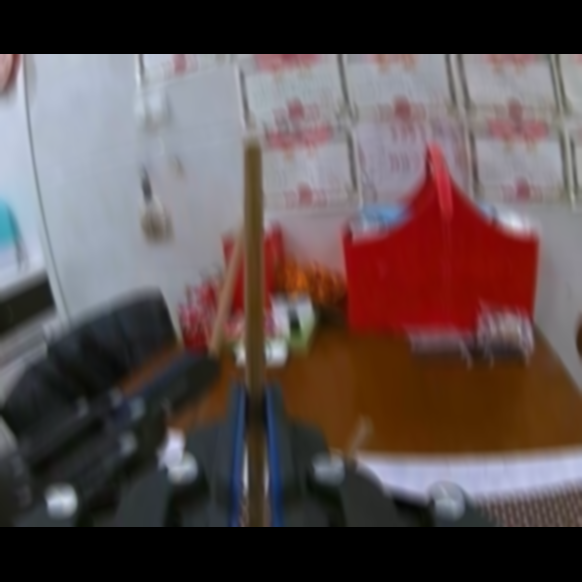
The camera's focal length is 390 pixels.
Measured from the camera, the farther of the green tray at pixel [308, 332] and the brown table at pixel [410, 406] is the green tray.
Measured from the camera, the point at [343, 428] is 52.6 centimetres away.
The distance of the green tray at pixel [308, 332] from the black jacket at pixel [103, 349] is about 43.3 centimetres.
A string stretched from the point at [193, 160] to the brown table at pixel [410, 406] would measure 81.9 centimetres.
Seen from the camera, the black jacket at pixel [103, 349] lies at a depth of 74.4 centimetres.
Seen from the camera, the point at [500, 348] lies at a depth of 65.5 centimetres.
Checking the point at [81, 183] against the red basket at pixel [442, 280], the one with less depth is the red basket at pixel [442, 280].
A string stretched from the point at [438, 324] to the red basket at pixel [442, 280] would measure 9.6 centimetres.
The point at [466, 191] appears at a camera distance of 84.1 centimetres.
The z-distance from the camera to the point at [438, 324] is 76.0 centimetres.
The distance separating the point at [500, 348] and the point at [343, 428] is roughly 36.0 centimetres.
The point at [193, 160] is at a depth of 99.2 centimetres.
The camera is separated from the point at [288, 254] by 101.1 centimetres.
